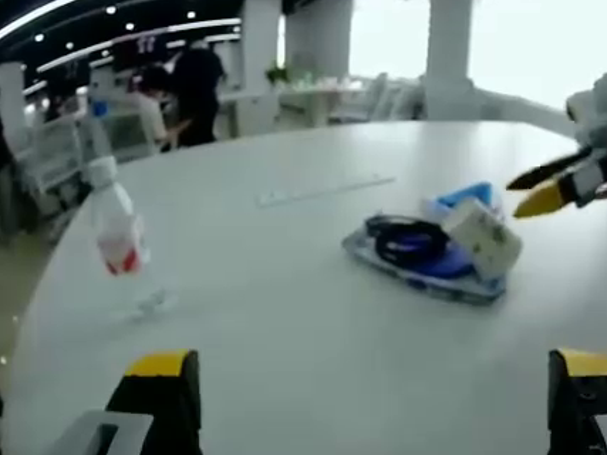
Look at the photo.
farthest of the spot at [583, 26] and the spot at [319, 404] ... the spot at [583, 26]
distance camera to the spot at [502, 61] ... 1.94m
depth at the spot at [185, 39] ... 4.91m
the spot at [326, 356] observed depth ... 0.25m
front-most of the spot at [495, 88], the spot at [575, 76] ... the spot at [575, 76]
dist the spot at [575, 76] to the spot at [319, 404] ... 2.60m
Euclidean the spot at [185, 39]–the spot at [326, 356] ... 6.55m
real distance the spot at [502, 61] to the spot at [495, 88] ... 0.28m
